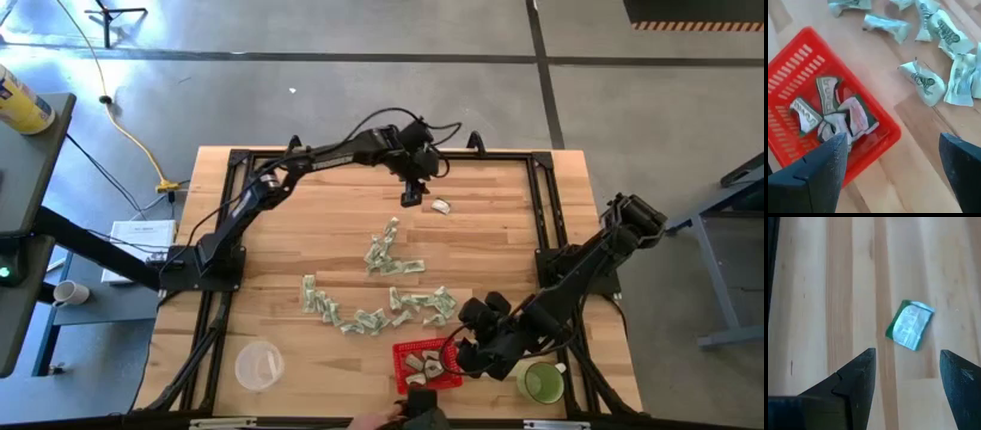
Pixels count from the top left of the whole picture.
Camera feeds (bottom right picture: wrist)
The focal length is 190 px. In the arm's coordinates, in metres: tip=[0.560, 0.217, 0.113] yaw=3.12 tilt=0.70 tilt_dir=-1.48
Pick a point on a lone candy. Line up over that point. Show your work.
Lone candy: at (909, 324)
Spot straight below the gripper: (912, 375)
Error right in the picture ~ -0.001 m
Error up in the picture ~ 0.053 m
Picture right, in the arm's axes = (cos(yaw), sin(yaw)) = (cos(3.12), sin(3.12)) = (-1.000, 0.022)
Picture up, in the arm's axes = (-sin(yaw), cos(yaw)) = (-0.022, -1.000)
Move = error right * picture right + error up * picture up = -0.001 * (-1.000, 0.022) + 0.053 * (-0.022, -1.000) = (0.000, -0.053) m
New position = tip + move = (0.560, 0.217) + (0.000, -0.053) = (0.560, 0.164) m
Length of the move = sqrt(0.000**2 + (-0.053)**2) = 0.053 m
Lined up to begin with (within 0.02 m)? 0.053 >= 0.02, so no
